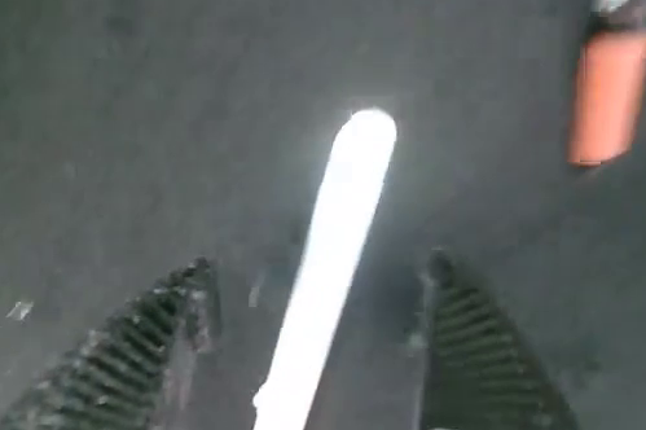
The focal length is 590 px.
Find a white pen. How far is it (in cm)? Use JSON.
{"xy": [356, 167], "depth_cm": 14.3}
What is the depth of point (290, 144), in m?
0.141
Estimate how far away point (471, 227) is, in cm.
15.1
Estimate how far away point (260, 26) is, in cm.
12.9
